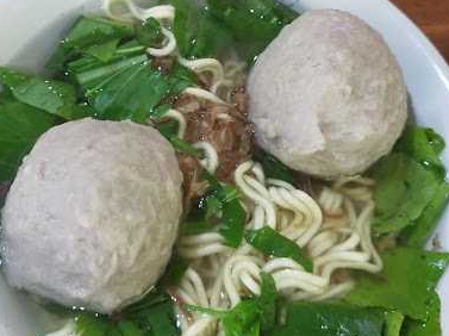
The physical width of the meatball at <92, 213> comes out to 62 millimeters.
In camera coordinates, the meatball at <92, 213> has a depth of 317 millimeters.
